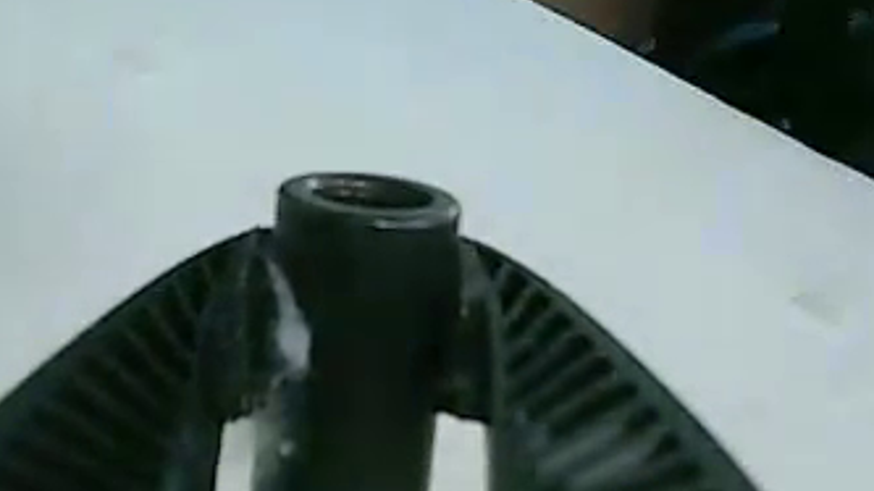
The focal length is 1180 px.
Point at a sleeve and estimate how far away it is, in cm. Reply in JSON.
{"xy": [358, 379], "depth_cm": 12.0}
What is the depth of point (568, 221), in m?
0.388
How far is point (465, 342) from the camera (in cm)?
12.3
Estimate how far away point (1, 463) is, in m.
0.094
